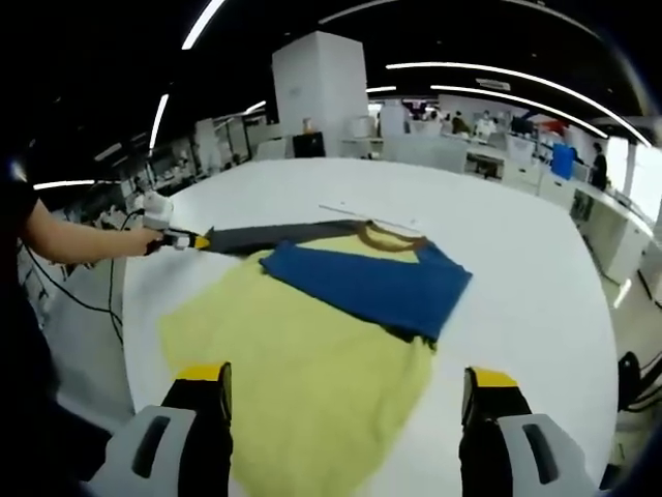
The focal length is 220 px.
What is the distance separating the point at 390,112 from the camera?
1.974 meters

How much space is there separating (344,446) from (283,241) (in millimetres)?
362

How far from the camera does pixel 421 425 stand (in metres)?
0.150

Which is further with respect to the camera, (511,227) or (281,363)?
(511,227)

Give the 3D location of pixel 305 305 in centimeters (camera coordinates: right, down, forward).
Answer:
(-4.9, 5.3, 28.7)

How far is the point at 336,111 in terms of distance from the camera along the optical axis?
2.445 metres

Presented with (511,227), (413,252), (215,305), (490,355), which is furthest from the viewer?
(511,227)

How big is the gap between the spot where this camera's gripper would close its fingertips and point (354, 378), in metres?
0.091

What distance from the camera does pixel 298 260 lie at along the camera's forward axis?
366 millimetres

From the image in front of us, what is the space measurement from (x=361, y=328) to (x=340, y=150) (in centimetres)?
295.1

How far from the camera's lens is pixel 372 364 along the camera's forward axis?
0.686 ft

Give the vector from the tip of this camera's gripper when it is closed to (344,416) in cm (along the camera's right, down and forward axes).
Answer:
(-0.9, 8.2, 3.9)

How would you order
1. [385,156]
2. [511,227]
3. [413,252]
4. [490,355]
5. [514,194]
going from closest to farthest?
[490,355] < [413,252] < [511,227] < [514,194] < [385,156]

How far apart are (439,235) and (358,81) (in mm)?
3446

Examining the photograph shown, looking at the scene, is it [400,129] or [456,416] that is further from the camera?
[400,129]

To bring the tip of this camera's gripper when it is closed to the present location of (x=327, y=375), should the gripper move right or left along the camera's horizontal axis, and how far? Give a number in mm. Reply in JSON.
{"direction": "left", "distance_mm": 27}

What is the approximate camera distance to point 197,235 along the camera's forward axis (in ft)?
1.419

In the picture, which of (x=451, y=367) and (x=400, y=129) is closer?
(x=451, y=367)

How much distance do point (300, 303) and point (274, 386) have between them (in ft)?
0.397

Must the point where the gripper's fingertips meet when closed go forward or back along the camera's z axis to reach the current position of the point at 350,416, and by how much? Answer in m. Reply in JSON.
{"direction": "forward", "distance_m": 0.039}

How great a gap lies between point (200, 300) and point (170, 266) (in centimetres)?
21.7

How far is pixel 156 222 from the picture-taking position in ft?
1.046

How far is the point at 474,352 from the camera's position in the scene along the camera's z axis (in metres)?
0.200

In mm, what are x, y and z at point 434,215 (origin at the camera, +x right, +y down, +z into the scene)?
(216, -118, 475)

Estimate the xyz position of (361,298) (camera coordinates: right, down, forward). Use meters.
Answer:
(0.024, 0.042, 0.282)

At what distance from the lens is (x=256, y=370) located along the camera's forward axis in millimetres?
212

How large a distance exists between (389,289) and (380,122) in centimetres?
250.4
